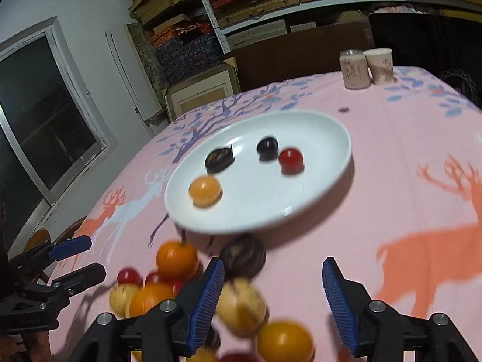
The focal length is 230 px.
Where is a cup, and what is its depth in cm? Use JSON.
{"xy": [380, 60], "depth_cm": 39.9}
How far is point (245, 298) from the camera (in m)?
0.152
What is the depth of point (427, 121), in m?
0.284
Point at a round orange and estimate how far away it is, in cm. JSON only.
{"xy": [177, 260], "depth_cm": 19.8}
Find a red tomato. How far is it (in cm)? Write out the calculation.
Position in the image: (290, 159)
Edge pixels: (287, 148), (295, 173)
Apparent size = √((295 − 287)² + (173 − 148)²) = 26 px
Physical size ≈ 3.2 cm
Distance = focal length × physical size / apparent size = 230 × 3.2 / 26 = 28.3 cm
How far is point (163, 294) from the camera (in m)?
0.144
